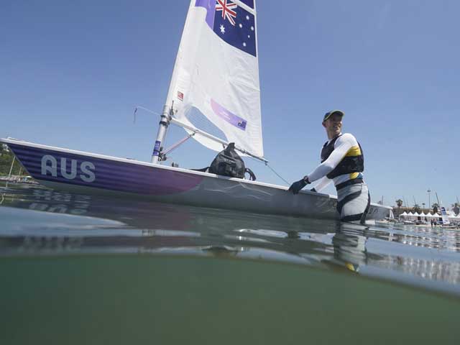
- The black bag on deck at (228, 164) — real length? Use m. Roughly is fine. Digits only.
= 0.6
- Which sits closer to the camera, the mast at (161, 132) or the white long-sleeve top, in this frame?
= white long-sleeve top
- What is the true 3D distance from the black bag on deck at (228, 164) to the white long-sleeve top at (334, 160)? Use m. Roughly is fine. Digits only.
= 0.9
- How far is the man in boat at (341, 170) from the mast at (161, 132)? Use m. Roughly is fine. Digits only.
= 2.1
